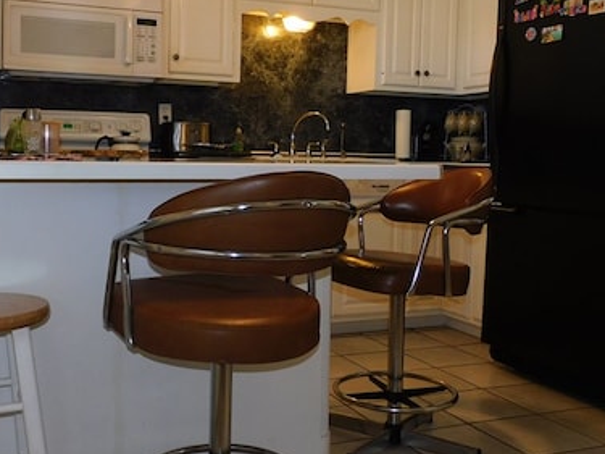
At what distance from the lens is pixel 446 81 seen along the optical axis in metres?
4.46

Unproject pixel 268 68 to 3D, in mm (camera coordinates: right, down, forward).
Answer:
(-210, -978, 4404)

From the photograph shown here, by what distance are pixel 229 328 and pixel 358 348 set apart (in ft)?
8.52

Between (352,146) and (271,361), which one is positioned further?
(352,146)

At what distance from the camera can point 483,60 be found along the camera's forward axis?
4273 mm

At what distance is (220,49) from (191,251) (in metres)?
2.69

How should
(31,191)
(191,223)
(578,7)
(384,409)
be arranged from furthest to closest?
(578,7), (384,409), (31,191), (191,223)

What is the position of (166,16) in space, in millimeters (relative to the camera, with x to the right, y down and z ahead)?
(-716, -1110, 3713)

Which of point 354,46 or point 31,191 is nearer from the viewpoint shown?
point 31,191

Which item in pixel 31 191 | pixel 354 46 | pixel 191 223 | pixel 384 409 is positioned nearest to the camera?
pixel 191 223

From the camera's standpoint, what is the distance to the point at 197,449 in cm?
181

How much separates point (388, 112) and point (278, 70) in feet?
2.66

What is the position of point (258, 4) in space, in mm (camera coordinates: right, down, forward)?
(-241, -1235, 3924)

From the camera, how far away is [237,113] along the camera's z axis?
4.32 m

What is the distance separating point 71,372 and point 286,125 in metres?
2.82

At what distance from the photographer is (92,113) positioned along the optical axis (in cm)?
389

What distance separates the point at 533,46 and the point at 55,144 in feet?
6.85

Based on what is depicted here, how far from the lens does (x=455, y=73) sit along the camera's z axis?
4478 mm

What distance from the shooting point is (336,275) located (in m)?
2.45

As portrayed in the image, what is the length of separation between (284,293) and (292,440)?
2.46 ft

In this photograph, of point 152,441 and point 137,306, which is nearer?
point 137,306

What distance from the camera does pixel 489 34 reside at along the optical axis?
4202 millimetres

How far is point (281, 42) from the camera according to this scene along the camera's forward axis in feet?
14.5
